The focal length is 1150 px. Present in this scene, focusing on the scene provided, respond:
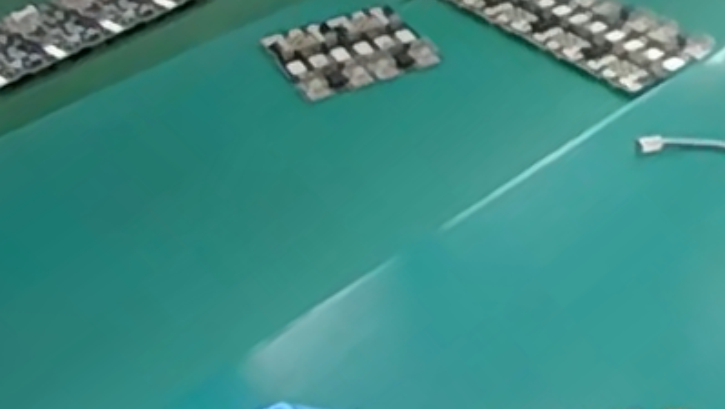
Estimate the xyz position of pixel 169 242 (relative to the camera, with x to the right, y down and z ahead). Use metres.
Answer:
(-0.139, 0.027, 0.823)

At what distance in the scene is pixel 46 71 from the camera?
92.3 centimetres

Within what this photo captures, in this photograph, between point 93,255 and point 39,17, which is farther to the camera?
point 39,17

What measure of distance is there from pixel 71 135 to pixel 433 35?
0.959ft

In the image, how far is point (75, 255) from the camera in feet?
2.637

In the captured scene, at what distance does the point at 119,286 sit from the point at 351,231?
0.570 feet

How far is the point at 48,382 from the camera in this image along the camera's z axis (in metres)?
0.821

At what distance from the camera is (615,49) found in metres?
0.877

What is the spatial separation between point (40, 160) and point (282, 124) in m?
0.177

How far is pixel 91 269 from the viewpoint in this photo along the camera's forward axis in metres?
0.813

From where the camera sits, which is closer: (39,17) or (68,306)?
(68,306)

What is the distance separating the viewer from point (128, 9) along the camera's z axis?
989mm

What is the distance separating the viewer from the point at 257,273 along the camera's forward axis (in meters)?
0.843

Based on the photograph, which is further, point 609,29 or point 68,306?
point 609,29

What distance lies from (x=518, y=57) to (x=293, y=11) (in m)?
0.200

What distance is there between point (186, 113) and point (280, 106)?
7.1 cm

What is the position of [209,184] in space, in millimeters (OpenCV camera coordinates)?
(-110, -14, 818)

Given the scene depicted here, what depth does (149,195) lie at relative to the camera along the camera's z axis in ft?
2.680

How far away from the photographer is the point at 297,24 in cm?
93.9

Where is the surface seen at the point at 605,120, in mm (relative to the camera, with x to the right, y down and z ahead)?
(164, -57, 778)

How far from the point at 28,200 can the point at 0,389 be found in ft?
0.450
